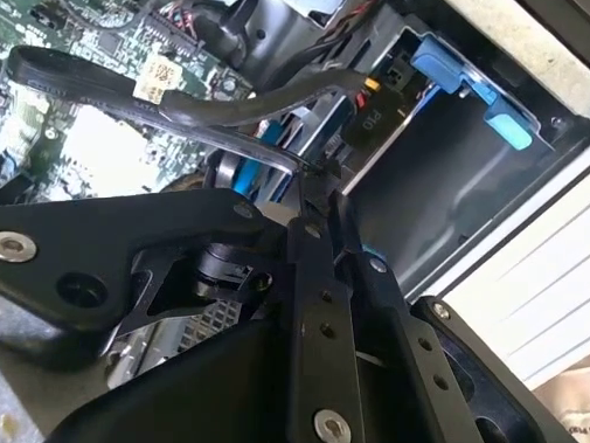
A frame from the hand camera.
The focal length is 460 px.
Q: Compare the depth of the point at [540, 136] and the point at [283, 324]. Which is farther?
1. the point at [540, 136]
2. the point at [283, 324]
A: 1.
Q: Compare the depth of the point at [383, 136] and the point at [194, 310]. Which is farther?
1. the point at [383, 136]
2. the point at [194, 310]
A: 1.
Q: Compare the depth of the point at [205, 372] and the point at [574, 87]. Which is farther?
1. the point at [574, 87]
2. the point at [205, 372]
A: 1.
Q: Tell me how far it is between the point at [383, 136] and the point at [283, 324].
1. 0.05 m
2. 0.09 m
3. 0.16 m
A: 2.
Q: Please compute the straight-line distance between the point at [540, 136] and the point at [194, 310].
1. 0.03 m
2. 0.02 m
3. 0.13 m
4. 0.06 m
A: 3.
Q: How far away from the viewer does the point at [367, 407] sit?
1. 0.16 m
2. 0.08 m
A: 2.
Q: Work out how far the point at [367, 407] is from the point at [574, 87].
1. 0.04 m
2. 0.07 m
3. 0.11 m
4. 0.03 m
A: 3.
